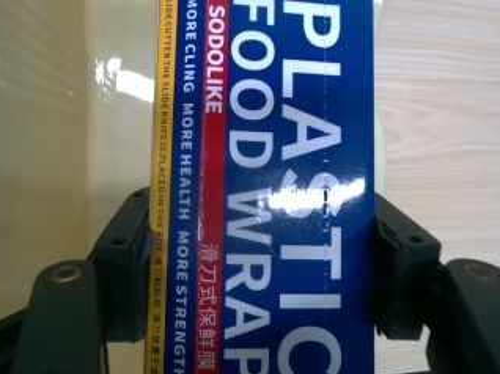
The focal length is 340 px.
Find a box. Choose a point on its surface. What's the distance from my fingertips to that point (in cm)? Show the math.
Where the fingertips would meet: at (248, 208), depth ≈ 11.2 cm
Box: at (261, 206), depth ≈ 8.4 cm
Ahead = object depth - fingertip depth = 8.4 - 11.2 = -2.8 cm
Right of the fingertips ≈ 0.1 cm
Down from the fingertips ≈ -0.2 cm
Straight-line distance = sqrt(ahead^2 + right^2 + down^2) = sqrt((-2.8)^2 + 0.1^2 + (-0.2)^2) = 2.8 cm
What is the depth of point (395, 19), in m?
0.291
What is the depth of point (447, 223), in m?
0.328
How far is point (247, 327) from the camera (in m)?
0.082
